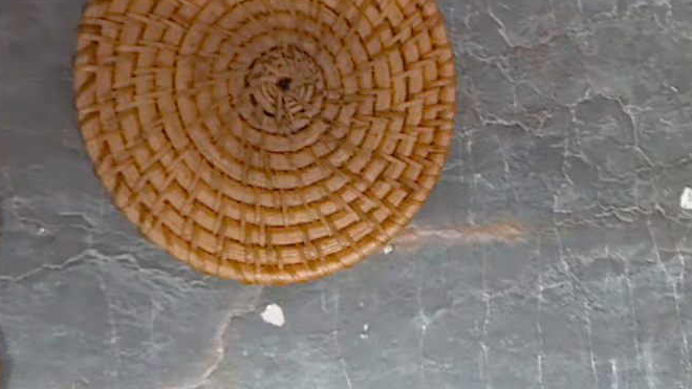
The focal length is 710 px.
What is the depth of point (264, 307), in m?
0.21
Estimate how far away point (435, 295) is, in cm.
22.3
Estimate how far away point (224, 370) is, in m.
0.21
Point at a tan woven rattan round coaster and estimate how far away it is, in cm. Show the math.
Location: (261, 38)
Endpoints: (83, 135), (445, 33)
Size in pixels = √((445 − 83)² + (135 − 33)²) = 376 px
True size ≈ 10.6 cm
Depth = focal length × true size / size in pixels = 710 × 10.6 / 376 = 20.0 cm
